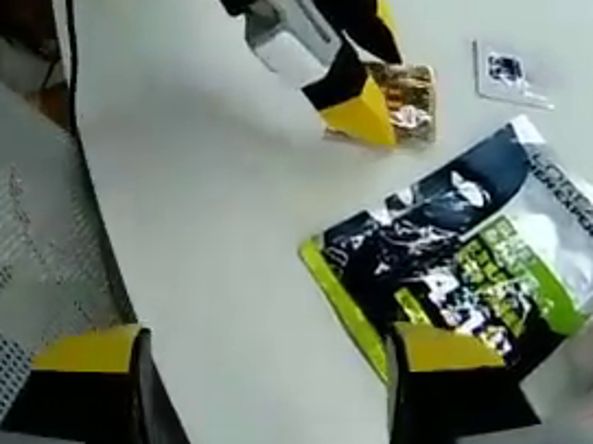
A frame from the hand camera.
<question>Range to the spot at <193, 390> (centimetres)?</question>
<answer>The spot at <193, 390> sits about 18.7 centimetres away.</answer>
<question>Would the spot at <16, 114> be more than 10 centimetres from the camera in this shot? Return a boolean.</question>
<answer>true</answer>
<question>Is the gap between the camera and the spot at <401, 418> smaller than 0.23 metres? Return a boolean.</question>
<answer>true</answer>
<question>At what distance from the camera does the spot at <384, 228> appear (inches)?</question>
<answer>Maybe 8.8 inches.</answer>
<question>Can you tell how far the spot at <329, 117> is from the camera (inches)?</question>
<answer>About 8.5 inches.</answer>
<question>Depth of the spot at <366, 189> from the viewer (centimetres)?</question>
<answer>About 23.7 centimetres from the camera.</answer>
